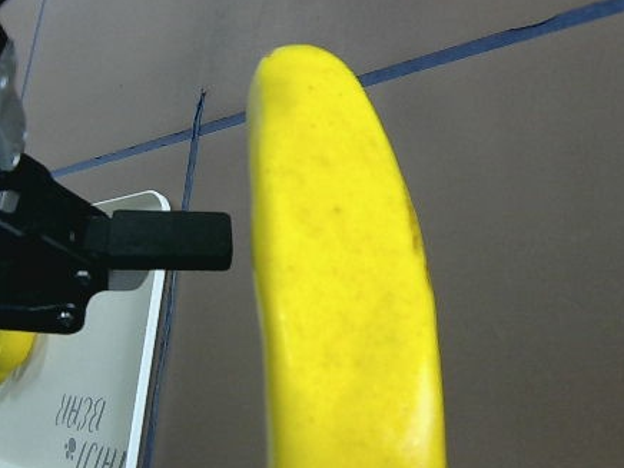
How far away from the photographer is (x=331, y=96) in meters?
0.148

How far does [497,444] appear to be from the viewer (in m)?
0.333

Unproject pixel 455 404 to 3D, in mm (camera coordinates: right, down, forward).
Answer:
(75, 89, 353)

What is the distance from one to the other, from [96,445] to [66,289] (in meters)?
0.422

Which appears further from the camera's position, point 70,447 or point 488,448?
point 70,447

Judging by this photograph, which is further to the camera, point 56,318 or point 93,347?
point 93,347

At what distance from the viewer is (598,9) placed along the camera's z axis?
35.1 cm

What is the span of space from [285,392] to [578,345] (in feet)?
0.805

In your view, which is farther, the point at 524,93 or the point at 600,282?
the point at 524,93

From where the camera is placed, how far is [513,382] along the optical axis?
336 millimetres

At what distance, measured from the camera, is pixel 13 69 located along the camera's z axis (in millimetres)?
154

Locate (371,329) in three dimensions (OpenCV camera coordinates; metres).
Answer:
(0.010, 0.017, 0.118)

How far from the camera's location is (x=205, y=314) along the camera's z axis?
506 mm

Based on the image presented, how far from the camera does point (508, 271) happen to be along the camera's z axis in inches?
13.82

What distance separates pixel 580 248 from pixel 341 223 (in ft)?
0.777

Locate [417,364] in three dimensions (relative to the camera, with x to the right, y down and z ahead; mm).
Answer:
(18, 23, 117)

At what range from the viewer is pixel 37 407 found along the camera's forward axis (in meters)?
0.640

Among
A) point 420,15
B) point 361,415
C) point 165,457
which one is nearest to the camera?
point 361,415

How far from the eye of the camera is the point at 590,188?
33.3 cm

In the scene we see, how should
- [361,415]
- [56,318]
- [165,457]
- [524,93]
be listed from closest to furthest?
[361,415]
[56,318]
[524,93]
[165,457]

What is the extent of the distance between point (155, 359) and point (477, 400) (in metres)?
0.283

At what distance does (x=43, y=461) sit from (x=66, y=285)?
49.9 centimetres

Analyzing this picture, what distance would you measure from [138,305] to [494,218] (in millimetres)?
329
